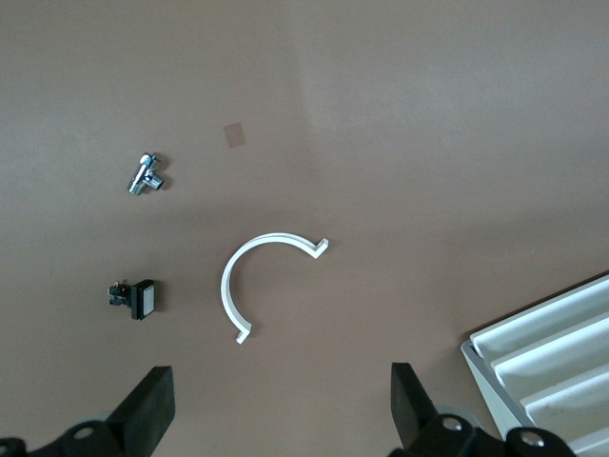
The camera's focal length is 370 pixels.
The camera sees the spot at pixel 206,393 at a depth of 57.8 cm.
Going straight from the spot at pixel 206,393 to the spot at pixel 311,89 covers 48.0 cm.
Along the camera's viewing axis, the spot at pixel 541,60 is 47.8 cm out.
